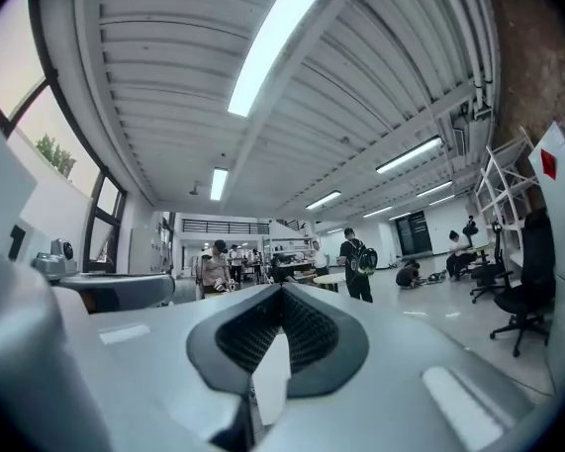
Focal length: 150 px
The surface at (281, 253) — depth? It's roughly 401.4 cm from the lens.
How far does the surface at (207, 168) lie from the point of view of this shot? It's about 223.4 cm away.
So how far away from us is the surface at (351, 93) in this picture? Somewhere near 111.3 cm.
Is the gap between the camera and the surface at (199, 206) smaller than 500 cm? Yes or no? Yes.
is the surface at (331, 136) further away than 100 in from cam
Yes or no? No.
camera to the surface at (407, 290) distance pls 253.8 cm from the camera.
